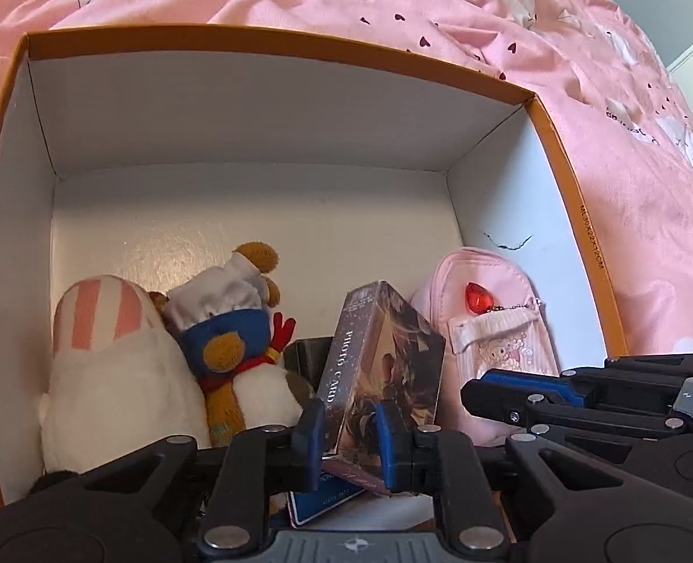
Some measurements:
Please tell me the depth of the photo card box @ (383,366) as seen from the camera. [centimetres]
18.2 cm
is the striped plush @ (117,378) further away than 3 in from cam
yes
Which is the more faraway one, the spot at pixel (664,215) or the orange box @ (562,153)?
the spot at pixel (664,215)
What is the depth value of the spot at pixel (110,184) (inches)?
9.1 in
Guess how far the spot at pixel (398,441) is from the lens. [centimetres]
10.7 cm
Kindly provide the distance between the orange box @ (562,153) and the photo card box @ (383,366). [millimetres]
178 mm
